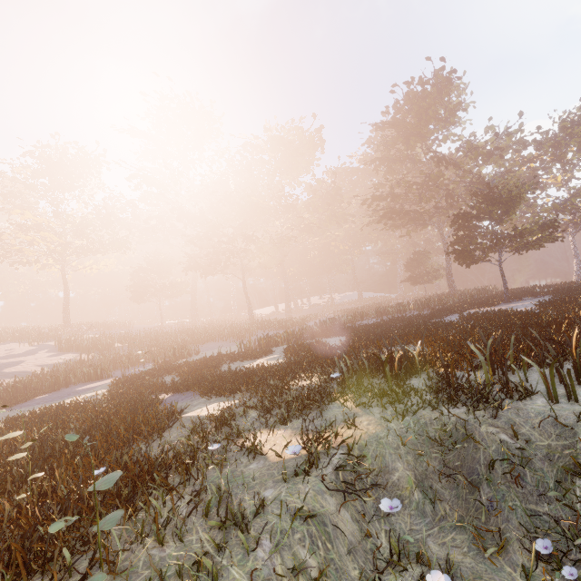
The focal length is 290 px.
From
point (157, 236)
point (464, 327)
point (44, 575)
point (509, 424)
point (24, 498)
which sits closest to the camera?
point (44, 575)

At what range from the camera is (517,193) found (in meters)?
19.5

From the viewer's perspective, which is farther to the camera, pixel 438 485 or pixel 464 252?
pixel 464 252

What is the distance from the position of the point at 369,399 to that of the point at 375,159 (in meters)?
38.6

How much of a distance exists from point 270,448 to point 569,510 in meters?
4.19

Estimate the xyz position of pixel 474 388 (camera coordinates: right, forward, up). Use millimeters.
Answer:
(3767, 5953, -2000)

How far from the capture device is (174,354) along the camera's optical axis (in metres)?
23.3

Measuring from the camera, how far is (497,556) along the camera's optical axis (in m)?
3.52

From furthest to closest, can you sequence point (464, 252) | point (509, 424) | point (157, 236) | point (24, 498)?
point (157, 236)
point (464, 252)
point (24, 498)
point (509, 424)

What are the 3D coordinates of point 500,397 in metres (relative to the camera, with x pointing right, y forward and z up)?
(3.96, 5.47, -2.01)

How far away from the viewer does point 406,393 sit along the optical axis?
630 centimetres

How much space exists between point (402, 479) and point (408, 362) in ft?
12.1

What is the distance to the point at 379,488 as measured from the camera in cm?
459

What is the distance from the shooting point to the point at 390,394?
21.7ft

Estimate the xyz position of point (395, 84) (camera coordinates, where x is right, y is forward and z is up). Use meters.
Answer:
(12.53, 34.72, 24.57)

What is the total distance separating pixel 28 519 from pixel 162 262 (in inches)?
2066

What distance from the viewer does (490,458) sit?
428cm

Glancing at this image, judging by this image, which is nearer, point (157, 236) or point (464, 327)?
point (464, 327)

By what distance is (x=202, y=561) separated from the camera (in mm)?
3004

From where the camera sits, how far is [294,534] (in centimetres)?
334

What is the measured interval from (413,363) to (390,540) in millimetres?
5347

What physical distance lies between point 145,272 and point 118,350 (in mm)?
23093

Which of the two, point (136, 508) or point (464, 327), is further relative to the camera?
point (464, 327)
